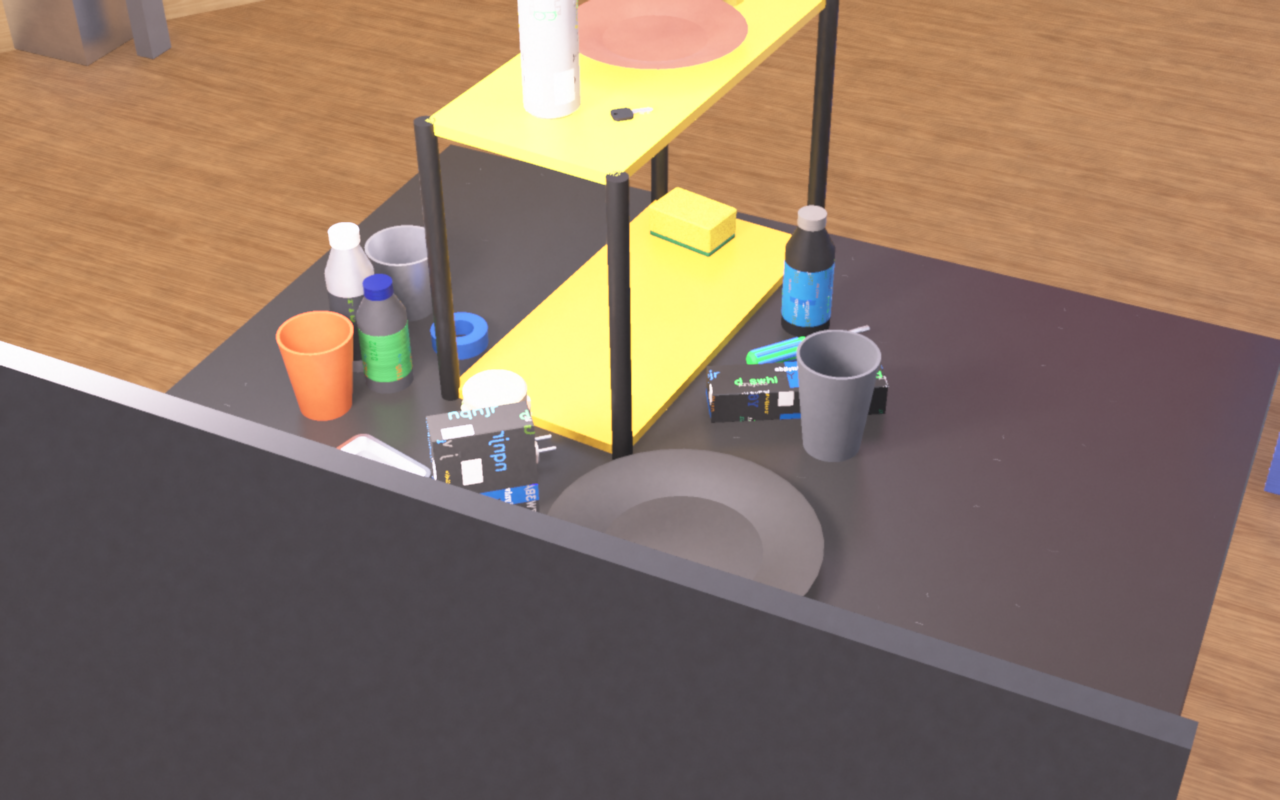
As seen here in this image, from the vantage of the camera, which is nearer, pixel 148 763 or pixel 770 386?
pixel 148 763

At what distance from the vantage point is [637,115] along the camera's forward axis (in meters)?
1.537

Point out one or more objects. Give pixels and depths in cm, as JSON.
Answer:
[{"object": "sponge", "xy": [692, 222], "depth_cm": 189.5}, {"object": "plate", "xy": [659, 32], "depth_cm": 166.6}]

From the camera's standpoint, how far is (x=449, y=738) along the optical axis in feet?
3.655

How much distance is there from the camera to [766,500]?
157.3cm

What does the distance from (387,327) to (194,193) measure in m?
2.044

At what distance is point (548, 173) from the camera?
6.844 ft

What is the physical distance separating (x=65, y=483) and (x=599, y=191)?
3.346ft

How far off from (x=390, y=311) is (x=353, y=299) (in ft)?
0.164

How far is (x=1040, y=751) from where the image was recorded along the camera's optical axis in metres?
0.877

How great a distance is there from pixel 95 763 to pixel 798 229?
86.5 cm

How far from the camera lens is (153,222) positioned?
11.388 feet

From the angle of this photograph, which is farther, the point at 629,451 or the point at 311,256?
the point at 311,256

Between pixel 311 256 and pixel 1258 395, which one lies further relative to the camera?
pixel 311 256

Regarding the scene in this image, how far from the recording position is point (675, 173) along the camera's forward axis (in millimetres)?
3614

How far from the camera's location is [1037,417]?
1.688m

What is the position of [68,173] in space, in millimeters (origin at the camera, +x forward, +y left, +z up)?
(3636, 1251, 496)

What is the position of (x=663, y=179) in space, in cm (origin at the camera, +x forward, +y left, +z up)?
(199.2, -2.8, 26.4)
